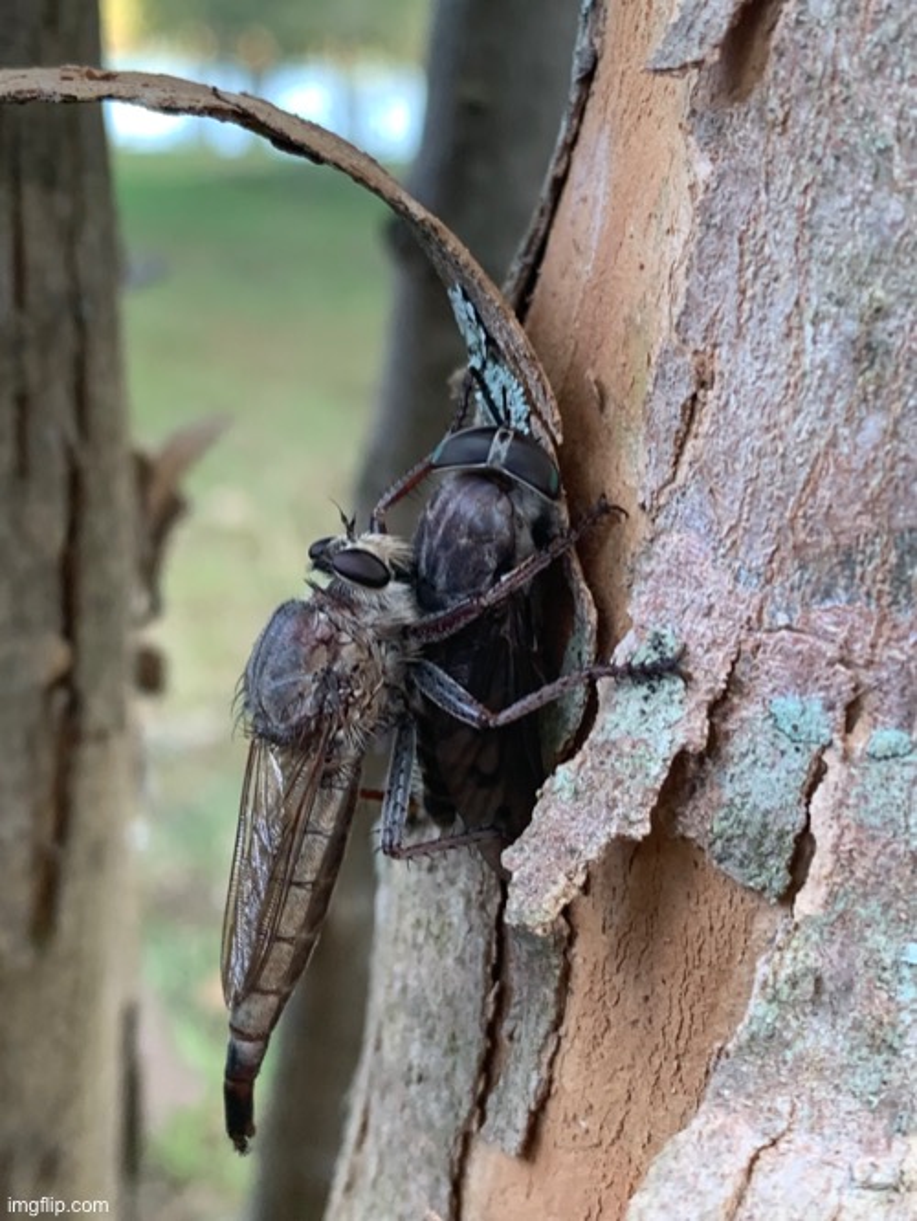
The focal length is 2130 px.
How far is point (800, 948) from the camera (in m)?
0.091
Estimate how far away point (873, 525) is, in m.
0.089
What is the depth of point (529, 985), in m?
0.101
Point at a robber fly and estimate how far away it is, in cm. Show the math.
Location: (321, 754)
Edge pixels: (228, 1128), (459, 435)
Size in pixels = √((459 - 228)² + (1128 - 435)²) = 730 px
Actual size ≈ 4.1 cm
Depth = focal length · actual size / size in pixels = 2130 · 4.1 / 730 = 12.0 cm
